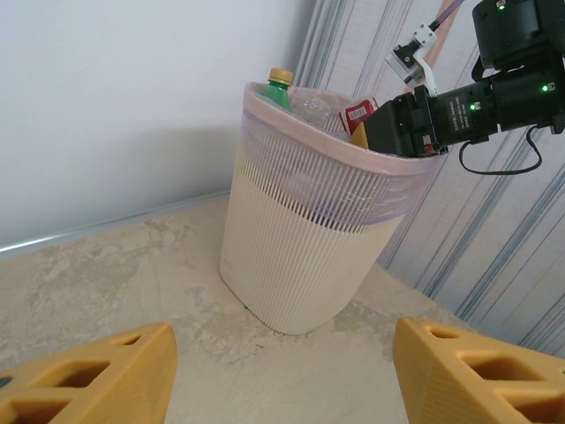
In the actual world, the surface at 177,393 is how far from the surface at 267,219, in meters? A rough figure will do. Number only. 0.23
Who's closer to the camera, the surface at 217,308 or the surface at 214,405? surface at 214,405
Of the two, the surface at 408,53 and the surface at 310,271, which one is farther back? surface at 310,271
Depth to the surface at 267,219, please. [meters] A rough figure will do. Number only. 0.43
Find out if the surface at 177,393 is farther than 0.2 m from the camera Yes
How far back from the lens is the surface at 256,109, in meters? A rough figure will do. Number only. 0.40
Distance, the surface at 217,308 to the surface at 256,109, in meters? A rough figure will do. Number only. 0.29
